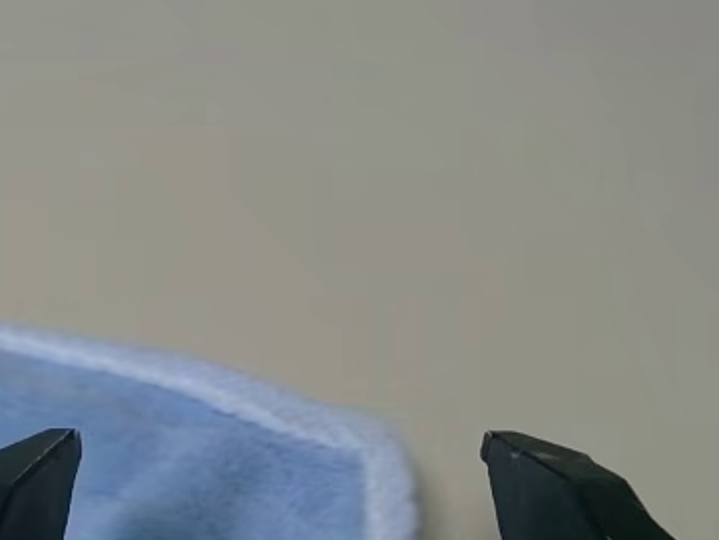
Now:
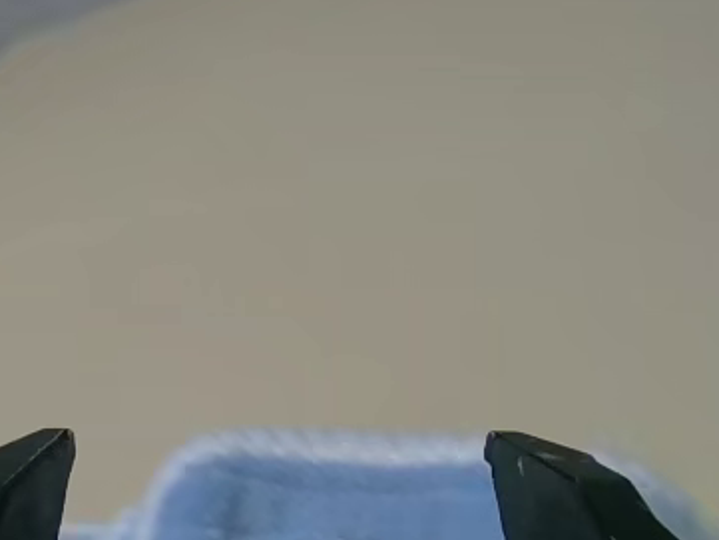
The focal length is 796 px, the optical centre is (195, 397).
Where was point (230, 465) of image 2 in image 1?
moved
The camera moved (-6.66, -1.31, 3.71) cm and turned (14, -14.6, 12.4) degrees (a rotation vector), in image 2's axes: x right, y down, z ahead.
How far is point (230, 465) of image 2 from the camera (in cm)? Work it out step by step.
Same point in image 1: it moved, so can't triangulate
Depth ≈ 19.0 cm
